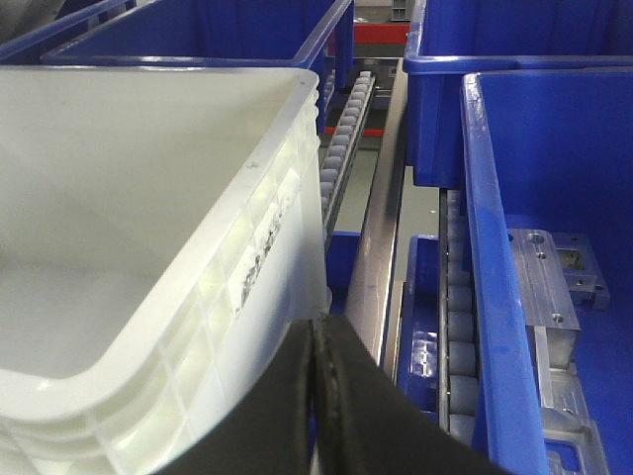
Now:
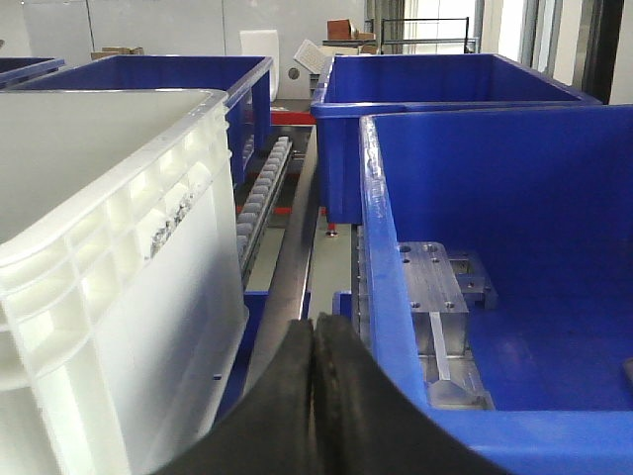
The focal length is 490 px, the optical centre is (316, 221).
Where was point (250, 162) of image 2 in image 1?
[331, 101]
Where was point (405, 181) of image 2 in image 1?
[508, 149]
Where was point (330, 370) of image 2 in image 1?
on the gripper
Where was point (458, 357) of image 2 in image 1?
[560, 371]
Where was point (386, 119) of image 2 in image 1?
[494, 78]
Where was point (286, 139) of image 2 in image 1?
[368, 74]
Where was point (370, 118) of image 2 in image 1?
[475, 80]
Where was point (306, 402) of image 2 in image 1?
on the gripper
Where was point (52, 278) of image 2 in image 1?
[147, 389]
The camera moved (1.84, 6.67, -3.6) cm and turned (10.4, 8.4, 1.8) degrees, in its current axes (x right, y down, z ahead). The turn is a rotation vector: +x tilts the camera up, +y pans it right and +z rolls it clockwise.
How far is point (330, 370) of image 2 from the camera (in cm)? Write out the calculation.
In image 1: it moves with the camera, so can't triangulate
Depth: about 9.0 cm
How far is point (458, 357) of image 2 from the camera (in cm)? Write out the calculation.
In image 1: (560, 371)
Lens distortion: small
With the camera's turn undone = (560, 371) rotated by (-10.4, -8.4, -1.8) degrees = (496, 455)
Shift in y = 455 - 357 = 98 px
Pixels from centre = 455 - 221 = 234 px
Depth = (focal length * move down - pixels from centre * move ahead) / shift = (490 * 6.67 - 234 * (-3.6)) / 98 = (3268.3 - (-842.4)) / 98 = 4110.7 / 98 = 41.9 cm
